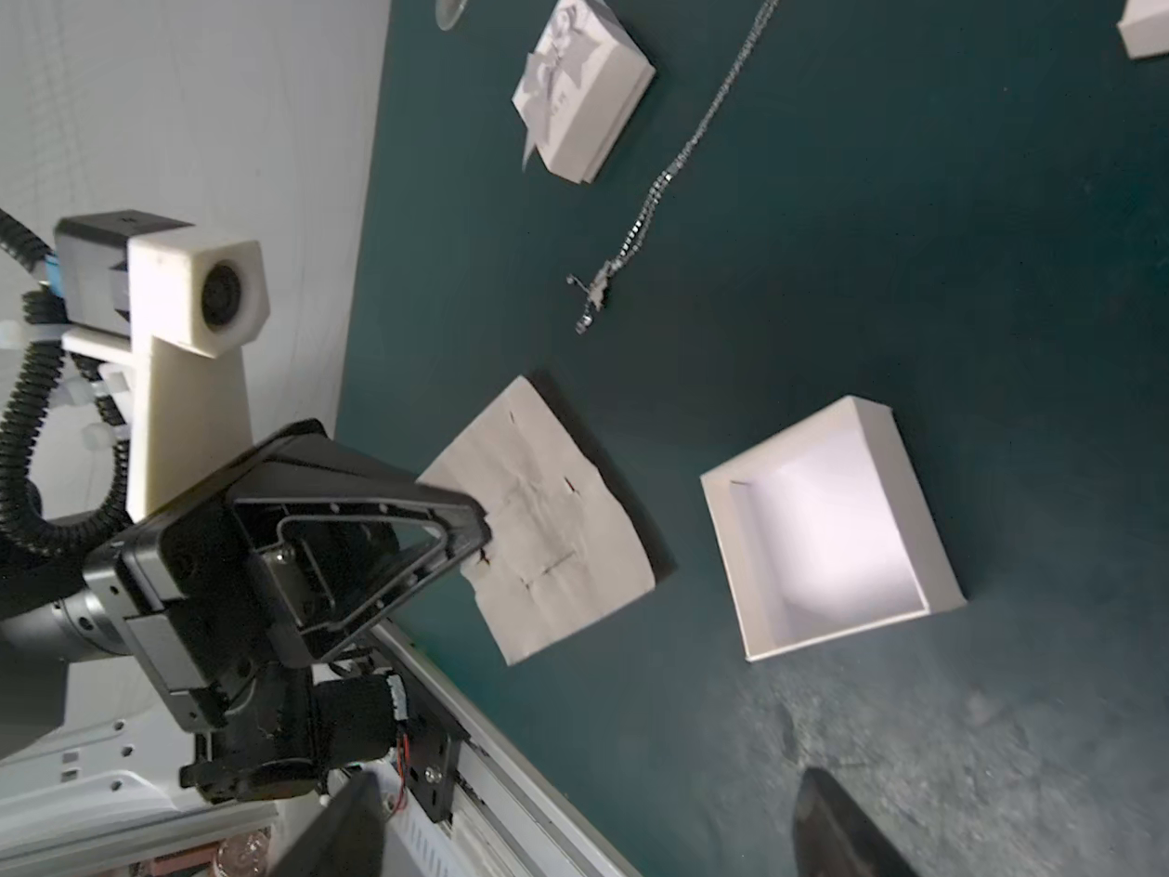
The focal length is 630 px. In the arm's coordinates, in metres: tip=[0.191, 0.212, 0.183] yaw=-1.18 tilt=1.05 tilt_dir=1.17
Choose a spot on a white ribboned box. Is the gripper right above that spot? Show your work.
White ribboned box: at (587, 73)
Going straight down, the gripper lands at: (992, 698)
Offset right in the picture ≈ -0.156 m
Offset up in the picture ≈ 0.300 m
Picture right, in the arm's axes = (cos(yaw), sin(yaw)) = (cos(-1.18), sin(-1.18)) = (0.381, -0.925)
Picture up, in the arm's axes = (-sin(yaw), cos(yaw)) = (0.925, 0.381)
Move = offset right × picture right + offset up × picture up = -0.156 × (0.381, -0.925) + 0.300 × (0.925, 0.381) = (0.218, 0.259) m
Target = tip + move = (0.191, 0.212) + (0.218, 0.259) = (0.409, 0.471) m
Distance to move = √(0.218² + 0.259²) = 0.339 m
Lined up (within 0.02 m)? 0.339 ≥ 0.02, so no
